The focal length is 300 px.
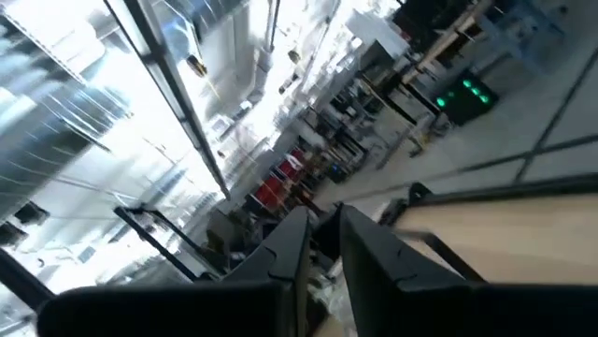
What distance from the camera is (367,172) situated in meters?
5.10

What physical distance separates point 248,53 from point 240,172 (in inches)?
72.97

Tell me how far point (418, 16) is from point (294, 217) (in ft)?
13.15

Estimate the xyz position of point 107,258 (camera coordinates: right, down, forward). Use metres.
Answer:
(-2.564, 1.237, 4.046)

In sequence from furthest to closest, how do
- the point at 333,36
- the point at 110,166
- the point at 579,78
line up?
the point at 333,36 > the point at 110,166 > the point at 579,78

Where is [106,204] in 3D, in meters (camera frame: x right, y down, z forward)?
(-2.487, 0.487, 3.909)

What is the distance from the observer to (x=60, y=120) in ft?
7.93

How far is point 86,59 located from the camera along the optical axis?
7.501 ft

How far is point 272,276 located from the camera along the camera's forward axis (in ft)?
0.19

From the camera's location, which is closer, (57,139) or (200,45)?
(57,139)

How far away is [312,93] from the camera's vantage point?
199.33 inches

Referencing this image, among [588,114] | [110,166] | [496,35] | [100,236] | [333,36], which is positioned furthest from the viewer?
[333,36]

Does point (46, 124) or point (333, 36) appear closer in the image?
point (46, 124)

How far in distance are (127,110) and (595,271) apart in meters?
3.38

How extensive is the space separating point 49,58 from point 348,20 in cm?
329.8

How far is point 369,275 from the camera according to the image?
75 millimetres

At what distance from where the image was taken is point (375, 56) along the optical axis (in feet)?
13.27

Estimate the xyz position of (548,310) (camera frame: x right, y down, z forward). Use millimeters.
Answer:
(29, 16, 34)

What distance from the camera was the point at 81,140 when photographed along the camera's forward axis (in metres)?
2.70

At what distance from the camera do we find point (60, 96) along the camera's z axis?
2.31m

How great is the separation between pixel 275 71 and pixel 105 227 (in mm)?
3275

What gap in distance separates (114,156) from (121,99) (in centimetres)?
91.2

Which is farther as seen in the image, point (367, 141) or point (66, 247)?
point (367, 141)
